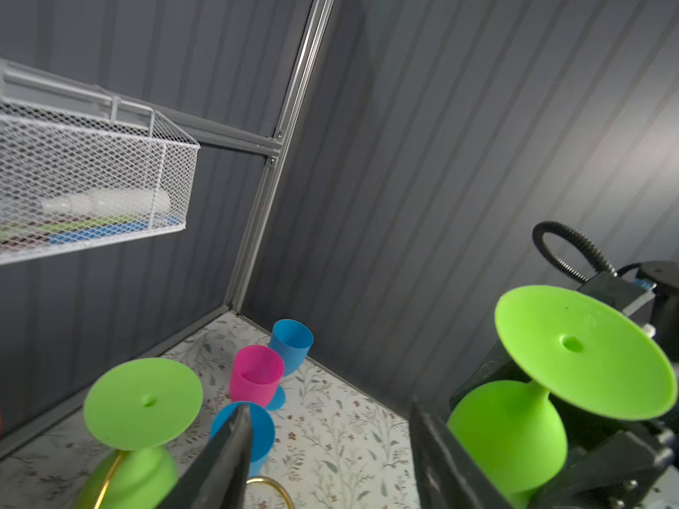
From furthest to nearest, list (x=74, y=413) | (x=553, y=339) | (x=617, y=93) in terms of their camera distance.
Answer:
(x=617, y=93) > (x=74, y=413) > (x=553, y=339)

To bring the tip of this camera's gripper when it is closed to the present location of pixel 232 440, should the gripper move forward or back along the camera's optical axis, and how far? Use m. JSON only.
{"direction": "back", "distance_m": 0.019}

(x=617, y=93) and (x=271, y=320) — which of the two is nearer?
(x=617, y=93)

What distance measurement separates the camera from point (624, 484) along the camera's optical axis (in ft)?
0.599

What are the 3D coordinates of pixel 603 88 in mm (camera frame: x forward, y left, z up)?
(542, -487, 287)

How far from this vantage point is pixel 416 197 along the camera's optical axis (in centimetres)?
67.3

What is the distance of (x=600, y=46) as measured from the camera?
0.531 meters

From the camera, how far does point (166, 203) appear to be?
343mm

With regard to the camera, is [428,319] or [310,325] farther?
[310,325]

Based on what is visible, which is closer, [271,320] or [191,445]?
[191,445]

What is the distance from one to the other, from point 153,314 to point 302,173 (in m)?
0.460

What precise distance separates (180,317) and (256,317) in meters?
0.241

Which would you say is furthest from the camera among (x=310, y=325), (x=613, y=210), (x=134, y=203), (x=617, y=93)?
(x=310, y=325)

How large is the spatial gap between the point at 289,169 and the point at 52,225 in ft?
1.797

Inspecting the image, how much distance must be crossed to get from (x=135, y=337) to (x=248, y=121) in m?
0.484

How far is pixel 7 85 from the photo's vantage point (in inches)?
9.51

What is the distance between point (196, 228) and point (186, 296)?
0.578ft

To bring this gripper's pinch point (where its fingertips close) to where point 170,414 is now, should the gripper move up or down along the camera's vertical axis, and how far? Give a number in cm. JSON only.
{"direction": "down", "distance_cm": 6.0}

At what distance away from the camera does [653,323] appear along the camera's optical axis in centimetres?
23.4

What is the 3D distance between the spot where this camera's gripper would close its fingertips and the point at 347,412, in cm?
65.7

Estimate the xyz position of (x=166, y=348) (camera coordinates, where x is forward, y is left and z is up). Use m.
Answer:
(0.641, 0.397, -0.201)

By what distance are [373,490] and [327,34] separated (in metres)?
0.908

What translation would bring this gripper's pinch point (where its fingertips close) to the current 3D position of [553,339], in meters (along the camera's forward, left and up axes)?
(0.060, -0.116, 0.009)

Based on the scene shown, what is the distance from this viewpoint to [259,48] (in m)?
0.539

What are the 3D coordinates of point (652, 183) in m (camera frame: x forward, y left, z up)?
(0.552, -0.584, 0.125)

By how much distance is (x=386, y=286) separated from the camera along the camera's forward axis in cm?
74.0

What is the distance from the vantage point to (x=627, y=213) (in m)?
0.572
